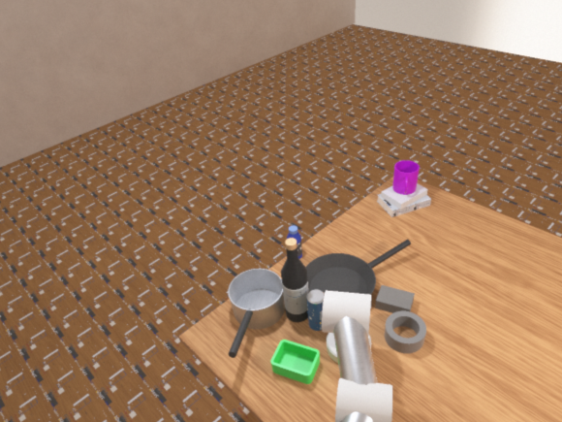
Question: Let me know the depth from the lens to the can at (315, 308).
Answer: 1.21 m, roughly.

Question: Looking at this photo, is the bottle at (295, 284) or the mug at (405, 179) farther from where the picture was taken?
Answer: The mug, it's more distant.

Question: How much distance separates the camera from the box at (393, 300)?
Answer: The depth is 1.29 m.

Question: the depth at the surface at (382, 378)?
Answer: That's 1.13 m.

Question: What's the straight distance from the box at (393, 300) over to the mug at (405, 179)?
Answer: Just about 0.51 m.

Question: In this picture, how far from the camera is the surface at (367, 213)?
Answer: The depth is 1.69 m.

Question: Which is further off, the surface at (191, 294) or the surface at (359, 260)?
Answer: Probably the surface at (191, 294).

